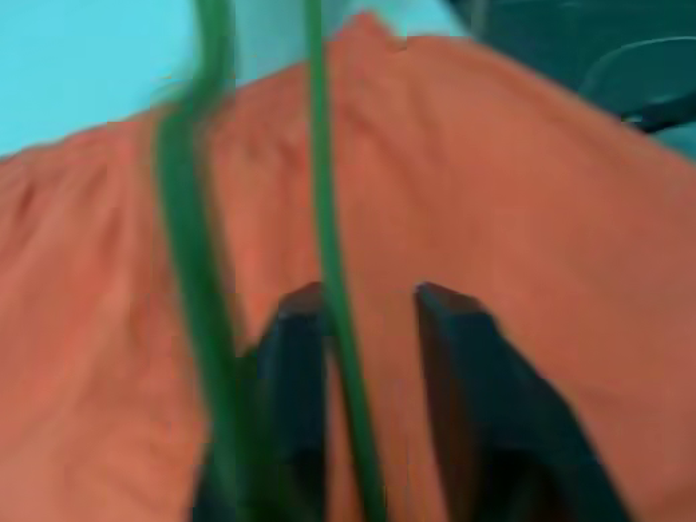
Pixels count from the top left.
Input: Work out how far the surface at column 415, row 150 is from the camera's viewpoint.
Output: ~0.248 meters
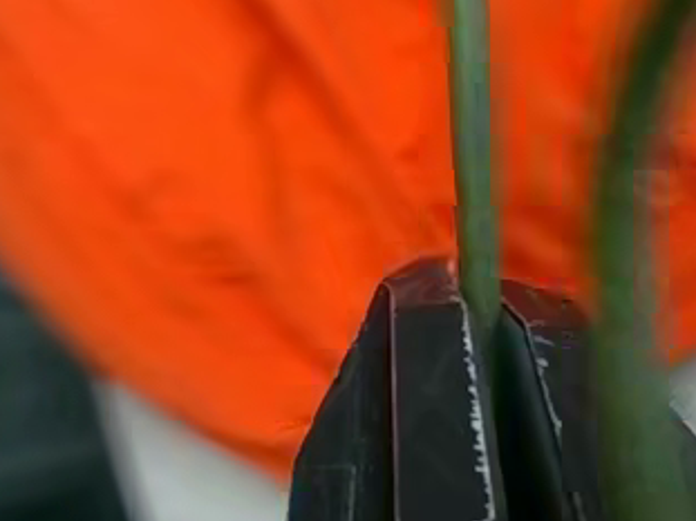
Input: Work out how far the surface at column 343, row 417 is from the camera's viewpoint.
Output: ~0.069 meters
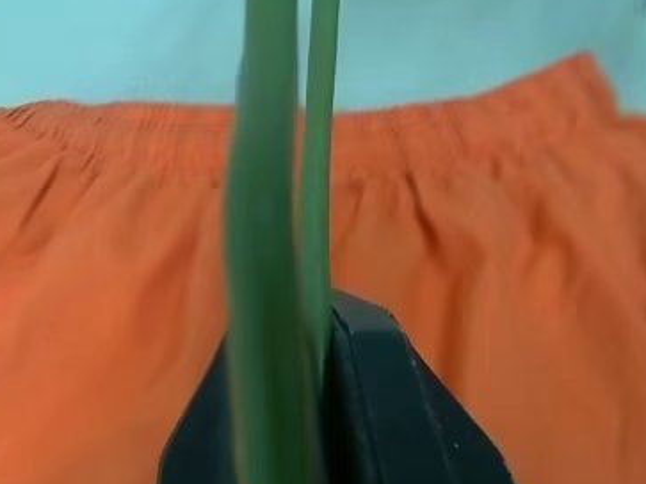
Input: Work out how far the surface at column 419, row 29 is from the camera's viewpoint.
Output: ~0.312 meters
